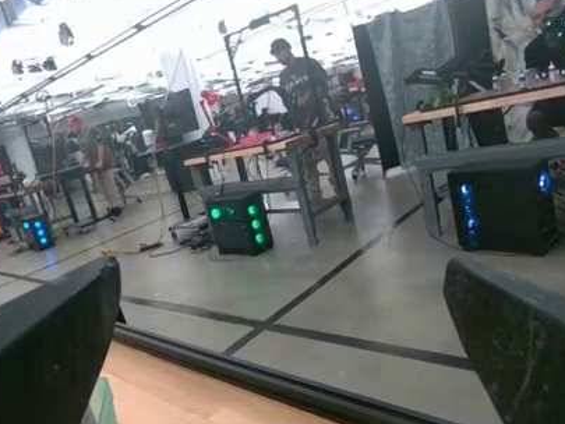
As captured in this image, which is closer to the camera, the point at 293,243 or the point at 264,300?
the point at 264,300

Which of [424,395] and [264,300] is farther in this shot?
[264,300]

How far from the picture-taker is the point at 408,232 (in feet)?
10.900

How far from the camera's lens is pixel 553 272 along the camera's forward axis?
7.670 feet

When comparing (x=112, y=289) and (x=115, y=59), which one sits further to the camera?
(x=115, y=59)

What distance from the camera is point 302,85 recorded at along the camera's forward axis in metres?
3.697

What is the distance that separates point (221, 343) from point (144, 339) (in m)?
1.857

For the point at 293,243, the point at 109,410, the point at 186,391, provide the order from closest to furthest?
1. the point at 109,410
2. the point at 186,391
3. the point at 293,243

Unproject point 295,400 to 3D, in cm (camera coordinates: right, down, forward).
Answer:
(1.1, 17.7, 42.7)

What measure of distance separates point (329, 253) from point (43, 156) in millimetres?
3454

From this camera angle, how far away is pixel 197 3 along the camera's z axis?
4.726 meters

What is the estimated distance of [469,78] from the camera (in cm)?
306.1

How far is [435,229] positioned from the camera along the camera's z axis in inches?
125.85

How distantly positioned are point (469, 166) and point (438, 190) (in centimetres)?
60.4

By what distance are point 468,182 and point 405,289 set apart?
73.5cm

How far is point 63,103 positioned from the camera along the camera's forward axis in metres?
4.764

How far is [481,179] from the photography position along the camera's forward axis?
2.607m

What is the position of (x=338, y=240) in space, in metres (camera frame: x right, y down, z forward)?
(0.414, 0.216, 3.495)

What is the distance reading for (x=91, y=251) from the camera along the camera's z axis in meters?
4.243

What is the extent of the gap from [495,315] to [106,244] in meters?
4.701

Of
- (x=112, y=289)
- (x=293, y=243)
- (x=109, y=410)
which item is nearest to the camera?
(x=112, y=289)

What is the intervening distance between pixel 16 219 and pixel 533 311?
5.489 m

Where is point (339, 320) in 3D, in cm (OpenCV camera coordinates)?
(28.3, 54.5, 232.1)
